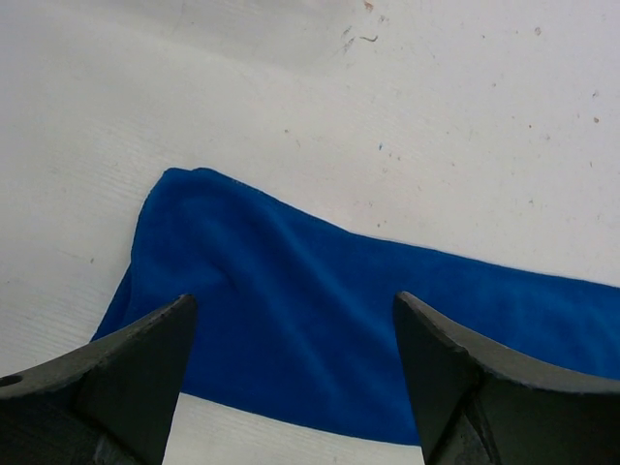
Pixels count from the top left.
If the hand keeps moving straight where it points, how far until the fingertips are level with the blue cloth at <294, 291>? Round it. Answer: Close to 3 in.
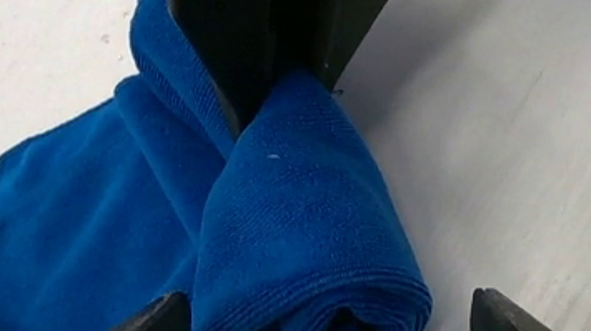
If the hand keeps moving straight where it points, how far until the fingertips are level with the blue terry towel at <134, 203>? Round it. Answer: Close to 3 in.
